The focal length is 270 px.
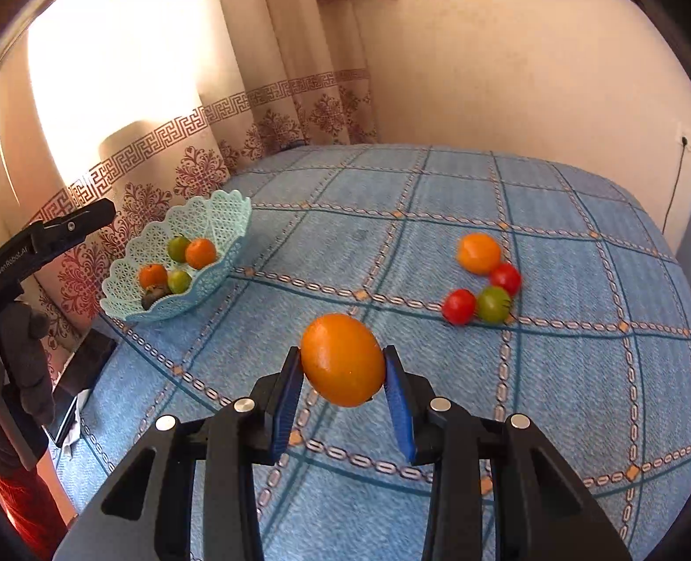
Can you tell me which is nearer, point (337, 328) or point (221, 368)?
point (337, 328)

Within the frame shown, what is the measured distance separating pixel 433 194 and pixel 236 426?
0.344 m

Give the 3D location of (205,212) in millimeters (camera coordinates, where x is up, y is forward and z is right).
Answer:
(97, 339, -197)

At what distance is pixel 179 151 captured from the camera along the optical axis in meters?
0.414

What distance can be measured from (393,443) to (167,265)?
350 mm

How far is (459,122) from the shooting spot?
890mm

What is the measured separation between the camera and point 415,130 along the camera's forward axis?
100.1 cm

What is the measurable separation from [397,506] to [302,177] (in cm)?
45.0

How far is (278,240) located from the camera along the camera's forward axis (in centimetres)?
31.5

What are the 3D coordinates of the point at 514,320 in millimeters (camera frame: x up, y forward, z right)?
(-31, 186, 137)

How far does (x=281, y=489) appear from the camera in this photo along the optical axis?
5.12 inches

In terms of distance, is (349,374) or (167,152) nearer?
(349,374)

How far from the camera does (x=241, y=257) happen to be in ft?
1.003

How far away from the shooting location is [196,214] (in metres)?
0.340

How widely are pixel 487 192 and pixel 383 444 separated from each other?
0.329 metres

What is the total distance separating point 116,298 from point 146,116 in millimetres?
373

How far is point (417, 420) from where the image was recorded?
6.8 cm

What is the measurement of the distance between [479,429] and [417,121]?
3.888ft

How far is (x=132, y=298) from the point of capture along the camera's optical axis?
0.848 ft

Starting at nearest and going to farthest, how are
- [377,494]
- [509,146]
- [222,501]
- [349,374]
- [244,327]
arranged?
[222,501] → [349,374] → [377,494] → [244,327] → [509,146]

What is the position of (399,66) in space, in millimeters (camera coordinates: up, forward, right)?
(863, 821, 218)

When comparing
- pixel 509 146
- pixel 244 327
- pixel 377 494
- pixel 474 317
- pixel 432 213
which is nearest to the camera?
pixel 377 494

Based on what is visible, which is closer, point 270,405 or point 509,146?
point 270,405
